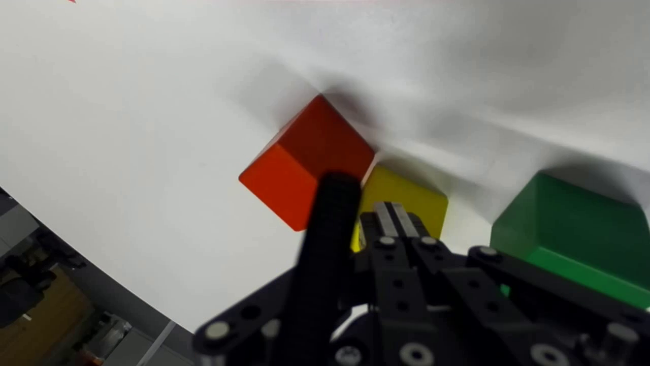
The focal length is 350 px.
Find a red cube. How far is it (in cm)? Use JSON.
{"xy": [310, 157], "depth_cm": 18.1}
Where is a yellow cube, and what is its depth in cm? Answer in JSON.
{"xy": [414, 194], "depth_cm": 21.0}
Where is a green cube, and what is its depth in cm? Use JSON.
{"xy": [579, 236], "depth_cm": 15.1}
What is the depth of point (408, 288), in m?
0.092
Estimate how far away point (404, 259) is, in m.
0.110
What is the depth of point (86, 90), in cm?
30.5
